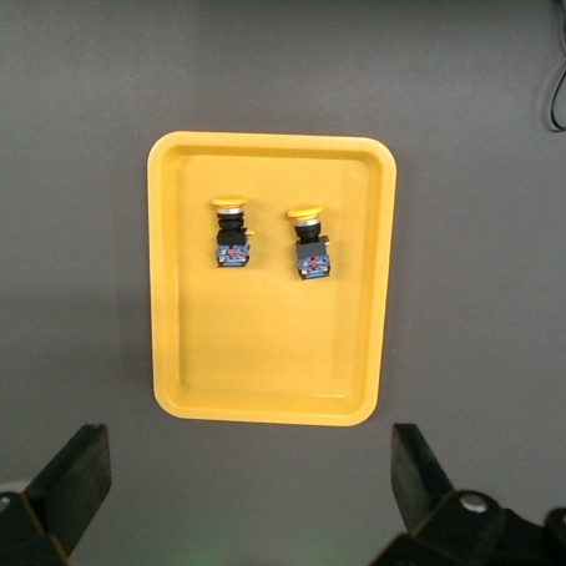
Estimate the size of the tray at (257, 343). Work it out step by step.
True span ≈ 33.3 cm
Edge pixels: (262, 421), (273, 134)
Apparent span = √((273 - 262)² + (421 - 134)²) = 287 px
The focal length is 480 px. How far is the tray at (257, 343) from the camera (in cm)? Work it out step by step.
Distance = focal length × true span / apparent span = 480 × 33.3 / 287 = 55.7 cm
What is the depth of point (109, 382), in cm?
61.1
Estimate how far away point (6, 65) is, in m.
0.531
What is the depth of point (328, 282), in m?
0.567
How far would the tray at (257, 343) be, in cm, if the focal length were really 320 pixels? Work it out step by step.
Distance = focal length × true span / apparent span = 320 × 33.3 / 287 = 37.1 cm
